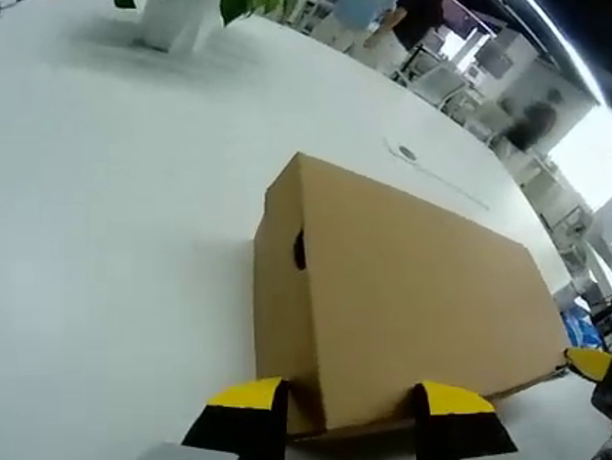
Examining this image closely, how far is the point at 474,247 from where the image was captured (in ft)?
0.634

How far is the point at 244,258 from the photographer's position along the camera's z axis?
0.771ft

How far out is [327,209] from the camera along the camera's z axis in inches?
5.90

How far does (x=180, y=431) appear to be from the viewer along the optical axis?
0.442 feet

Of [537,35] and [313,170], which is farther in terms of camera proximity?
[537,35]

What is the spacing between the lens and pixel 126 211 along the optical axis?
211mm

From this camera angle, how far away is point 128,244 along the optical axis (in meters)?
0.196

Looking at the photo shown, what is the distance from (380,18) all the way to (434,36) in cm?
90.3

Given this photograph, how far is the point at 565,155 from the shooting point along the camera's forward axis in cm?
345.2

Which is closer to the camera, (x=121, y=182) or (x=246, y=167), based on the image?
(x=121, y=182)

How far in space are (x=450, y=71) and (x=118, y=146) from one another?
252.0cm

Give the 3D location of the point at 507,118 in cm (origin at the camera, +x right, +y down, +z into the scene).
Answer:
(206.8, -121.3, 252.6)

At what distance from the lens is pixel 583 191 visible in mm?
3094

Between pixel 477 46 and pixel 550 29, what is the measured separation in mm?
1633

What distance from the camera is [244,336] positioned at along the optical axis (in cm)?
19.3

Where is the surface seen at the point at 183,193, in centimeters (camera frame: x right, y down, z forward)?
(-10.7, -3.1, 24.9)

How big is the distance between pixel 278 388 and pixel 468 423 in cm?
6.7

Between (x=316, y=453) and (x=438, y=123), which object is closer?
(x=316, y=453)

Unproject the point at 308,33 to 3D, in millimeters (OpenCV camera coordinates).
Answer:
(-41, -1813, 2398)

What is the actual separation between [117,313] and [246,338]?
0.295ft

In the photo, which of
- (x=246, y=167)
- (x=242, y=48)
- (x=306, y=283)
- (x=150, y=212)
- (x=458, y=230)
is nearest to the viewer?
(x=306, y=283)

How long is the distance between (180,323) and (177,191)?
4.69 inches

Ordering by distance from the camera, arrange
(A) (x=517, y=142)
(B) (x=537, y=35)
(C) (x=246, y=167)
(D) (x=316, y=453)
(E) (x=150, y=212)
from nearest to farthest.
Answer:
1. (D) (x=316, y=453)
2. (E) (x=150, y=212)
3. (C) (x=246, y=167)
4. (A) (x=517, y=142)
5. (B) (x=537, y=35)
